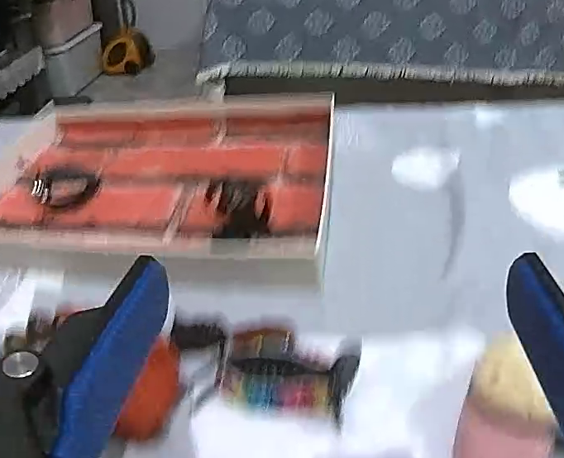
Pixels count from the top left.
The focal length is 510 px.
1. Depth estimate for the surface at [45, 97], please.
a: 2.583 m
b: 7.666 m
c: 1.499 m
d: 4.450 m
a
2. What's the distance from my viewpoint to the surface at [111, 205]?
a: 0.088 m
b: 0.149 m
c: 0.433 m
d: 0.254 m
c
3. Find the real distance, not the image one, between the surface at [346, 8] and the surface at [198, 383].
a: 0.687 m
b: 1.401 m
b
